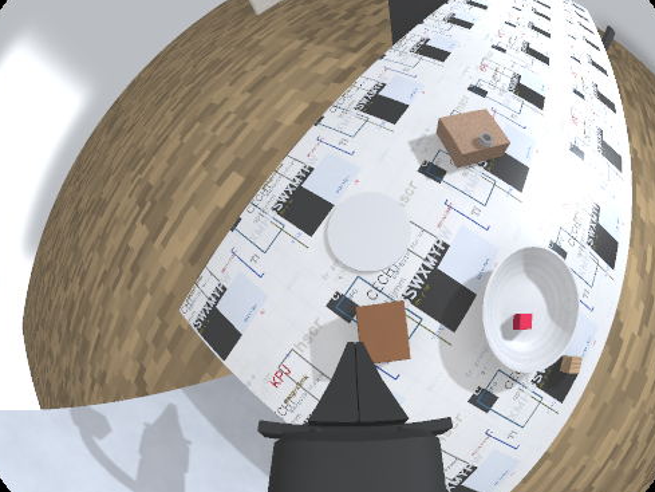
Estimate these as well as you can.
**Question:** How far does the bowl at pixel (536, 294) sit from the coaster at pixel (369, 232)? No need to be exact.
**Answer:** The 3D distance between the coaster at pixel (369, 232) and the bowl at pixel (536, 294) comes to 8 inches.

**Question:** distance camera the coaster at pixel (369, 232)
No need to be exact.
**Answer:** The coaster at pixel (369, 232) lies at roughly 11 inches from the camera.

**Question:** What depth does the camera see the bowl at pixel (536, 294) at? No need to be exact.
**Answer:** Judging by eye, the bowl at pixel (536, 294) is 8 inches from the camera.

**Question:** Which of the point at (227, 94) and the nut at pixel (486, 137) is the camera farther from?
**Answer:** Between the point at (227, 94) and the nut at pixel (486, 137), the one lying at greater depth is the point at (227, 94).

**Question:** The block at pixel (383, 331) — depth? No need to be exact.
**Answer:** The camera depth at the block at pixel (383, 331) is 9 inches.

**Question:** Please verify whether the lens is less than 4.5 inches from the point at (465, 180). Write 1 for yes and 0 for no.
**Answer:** 0

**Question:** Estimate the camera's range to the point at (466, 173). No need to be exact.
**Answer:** The camera is separated from the point at (466, 173) by 11 inches.

